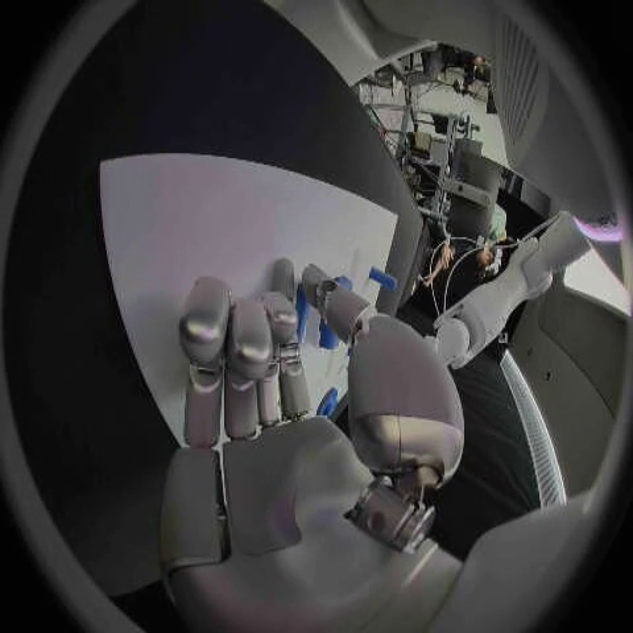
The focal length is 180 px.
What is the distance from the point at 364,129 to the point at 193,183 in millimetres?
186

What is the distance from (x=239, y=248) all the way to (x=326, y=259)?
3.85 inches

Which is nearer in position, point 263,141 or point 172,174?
point 172,174

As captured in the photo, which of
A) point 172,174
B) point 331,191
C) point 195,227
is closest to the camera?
point 172,174

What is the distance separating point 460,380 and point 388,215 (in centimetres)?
200.0

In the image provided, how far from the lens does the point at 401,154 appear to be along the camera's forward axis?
40.37 inches

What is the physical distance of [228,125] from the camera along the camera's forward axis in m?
0.070

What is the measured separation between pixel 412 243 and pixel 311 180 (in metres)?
0.544

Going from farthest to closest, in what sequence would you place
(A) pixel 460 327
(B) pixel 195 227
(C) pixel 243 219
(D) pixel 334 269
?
(A) pixel 460 327 → (D) pixel 334 269 → (C) pixel 243 219 → (B) pixel 195 227

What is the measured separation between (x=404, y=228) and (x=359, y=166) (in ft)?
0.954

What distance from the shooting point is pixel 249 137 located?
0.268 ft

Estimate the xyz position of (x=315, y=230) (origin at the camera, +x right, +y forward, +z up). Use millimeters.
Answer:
(4, 154, 62)

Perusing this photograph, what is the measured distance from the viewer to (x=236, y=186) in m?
0.089

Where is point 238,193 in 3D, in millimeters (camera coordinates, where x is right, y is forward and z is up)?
(-44, 91, 58)

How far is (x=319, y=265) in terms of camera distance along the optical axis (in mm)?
176

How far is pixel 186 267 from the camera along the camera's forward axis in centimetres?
8.4

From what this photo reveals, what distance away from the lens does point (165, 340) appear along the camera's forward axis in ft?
0.280

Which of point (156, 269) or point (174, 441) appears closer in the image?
point (156, 269)

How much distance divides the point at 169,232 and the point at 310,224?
109 mm

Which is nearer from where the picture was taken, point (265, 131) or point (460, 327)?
point (265, 131)

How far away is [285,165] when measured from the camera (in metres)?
0.107

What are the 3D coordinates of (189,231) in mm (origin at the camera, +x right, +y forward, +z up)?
(-65, 78, 36)

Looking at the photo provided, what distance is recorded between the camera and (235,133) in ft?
0.245
